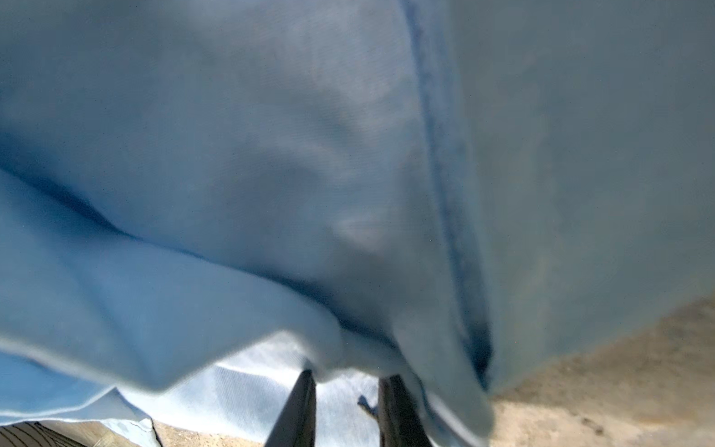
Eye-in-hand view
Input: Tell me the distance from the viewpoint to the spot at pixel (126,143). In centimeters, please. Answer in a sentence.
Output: That's 6.5 cm.
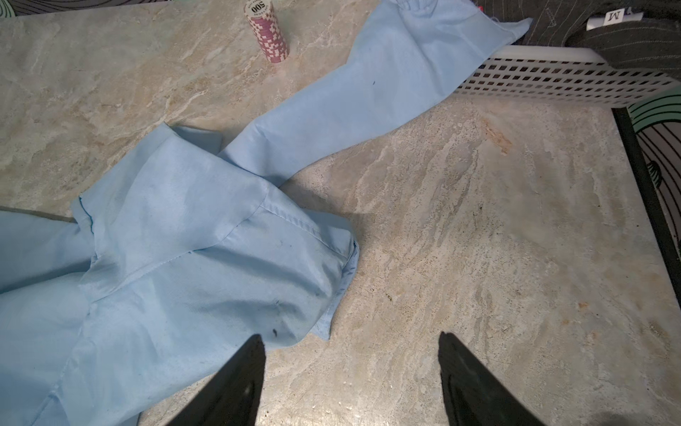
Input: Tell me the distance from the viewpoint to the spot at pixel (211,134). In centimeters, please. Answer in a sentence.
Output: That's 34.5 cm.
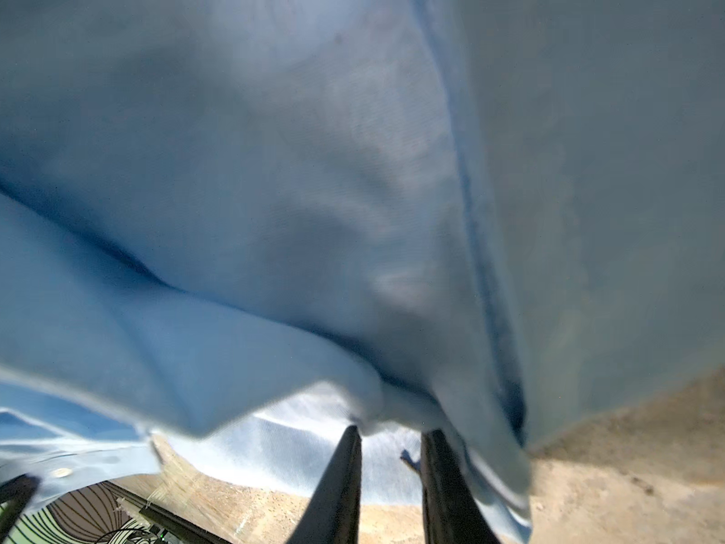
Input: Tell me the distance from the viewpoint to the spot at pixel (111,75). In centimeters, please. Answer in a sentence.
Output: That's 6.5 cm.
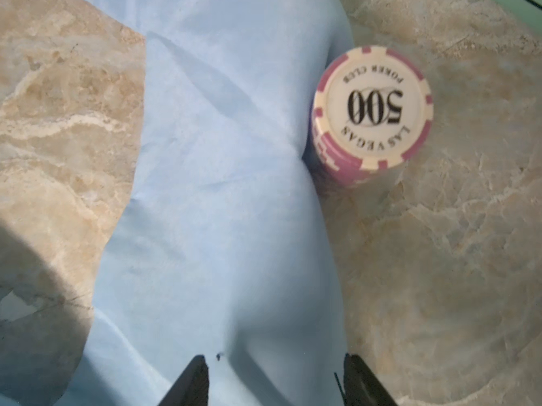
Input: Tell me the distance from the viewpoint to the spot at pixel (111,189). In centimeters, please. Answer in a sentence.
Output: That's 15.7 cm.
